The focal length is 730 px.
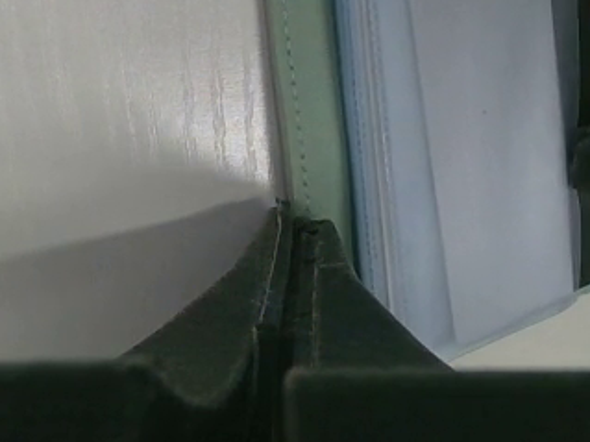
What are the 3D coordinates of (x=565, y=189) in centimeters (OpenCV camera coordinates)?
(6.4, -0.7, 16.9)

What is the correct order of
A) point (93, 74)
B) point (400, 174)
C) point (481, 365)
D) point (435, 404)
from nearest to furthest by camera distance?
point (435, 404) → point (93, 74) → point (400, 174) → point (481, 365)

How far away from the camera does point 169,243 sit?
0.472 ft

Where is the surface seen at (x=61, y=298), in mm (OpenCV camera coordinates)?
(-43, 14, 138)

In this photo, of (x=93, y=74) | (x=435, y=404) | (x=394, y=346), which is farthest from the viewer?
(x=93, y=74)

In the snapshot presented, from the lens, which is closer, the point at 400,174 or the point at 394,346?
the point at 394,346

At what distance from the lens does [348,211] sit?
0.15m

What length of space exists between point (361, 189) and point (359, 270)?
0.02m

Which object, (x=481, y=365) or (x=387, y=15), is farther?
(x=481, y=365)

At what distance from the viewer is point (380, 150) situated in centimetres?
14.8

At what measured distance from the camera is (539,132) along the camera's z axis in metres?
0.16

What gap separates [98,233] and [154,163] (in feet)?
0.05

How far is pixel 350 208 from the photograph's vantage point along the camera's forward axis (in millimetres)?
153

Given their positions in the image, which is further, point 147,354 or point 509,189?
point 509,189

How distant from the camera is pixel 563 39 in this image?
156mm

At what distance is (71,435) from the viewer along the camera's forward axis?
0.03 m

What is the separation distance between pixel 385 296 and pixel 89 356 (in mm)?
62

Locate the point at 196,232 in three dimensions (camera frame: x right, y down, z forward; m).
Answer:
(-0.019, 0.002, 0.145)

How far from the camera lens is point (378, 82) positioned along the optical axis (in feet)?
0.47

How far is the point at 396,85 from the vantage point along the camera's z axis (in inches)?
5.69

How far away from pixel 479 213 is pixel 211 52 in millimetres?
70

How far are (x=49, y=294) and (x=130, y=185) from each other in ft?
0.08

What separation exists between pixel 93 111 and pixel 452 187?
7.6 cm
